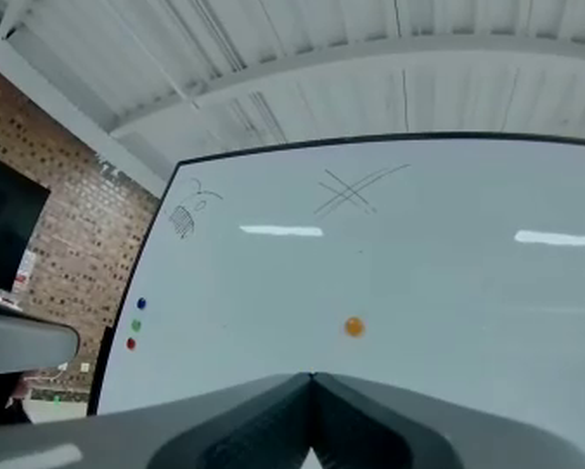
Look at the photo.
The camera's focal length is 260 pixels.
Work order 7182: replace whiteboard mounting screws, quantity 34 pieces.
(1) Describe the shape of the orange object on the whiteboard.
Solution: The orange object is round.
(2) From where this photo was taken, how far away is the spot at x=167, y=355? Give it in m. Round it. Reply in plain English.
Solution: The spot at x=167, y=355 is at a depth of 0.54 metres.
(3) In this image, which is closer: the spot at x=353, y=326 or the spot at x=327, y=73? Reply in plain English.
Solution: Of the spot at x=353, y=326 and the spot at x=327, y=73, nearest the camera position is the spot at x=353, y=326.
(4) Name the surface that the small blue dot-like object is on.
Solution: The small blue object is on the whiteboard.
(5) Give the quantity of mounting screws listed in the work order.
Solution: The work order lists 34 pieces.
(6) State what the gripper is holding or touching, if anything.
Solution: Nothing visible
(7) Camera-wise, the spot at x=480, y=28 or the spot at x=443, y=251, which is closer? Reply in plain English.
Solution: Of the spot at x=480, y=28 and the spot at x=443, y=251, the lower depth value goes to the spot at x=443, y=251.
